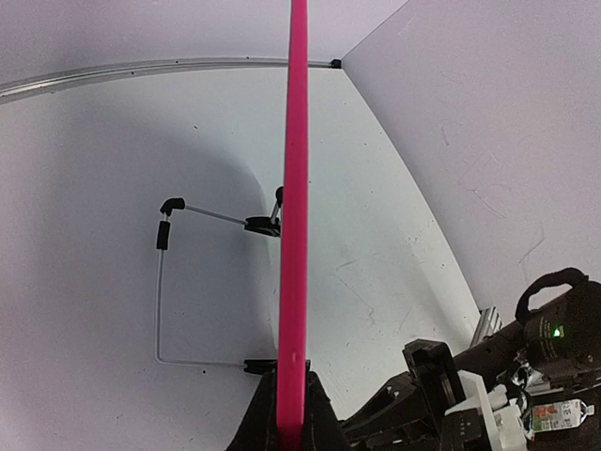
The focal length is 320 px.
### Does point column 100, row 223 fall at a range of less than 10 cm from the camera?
no

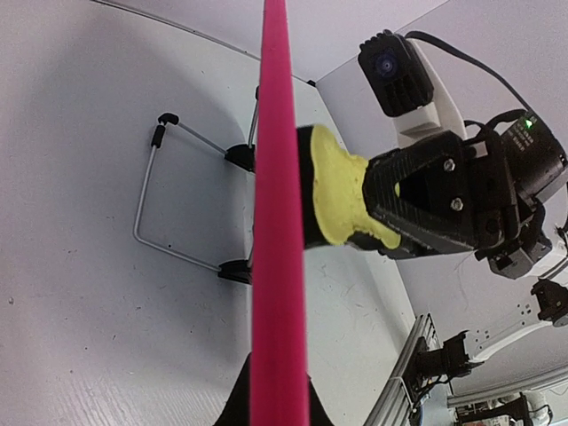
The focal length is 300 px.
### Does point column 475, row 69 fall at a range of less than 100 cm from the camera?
yes

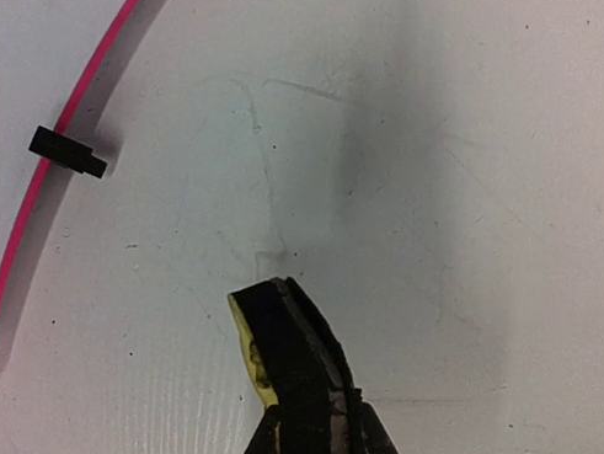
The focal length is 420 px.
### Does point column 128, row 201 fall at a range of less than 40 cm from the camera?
yes

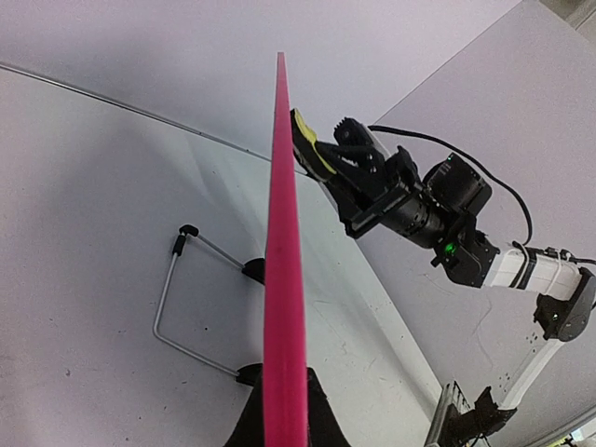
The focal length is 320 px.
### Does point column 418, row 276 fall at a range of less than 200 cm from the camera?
yes

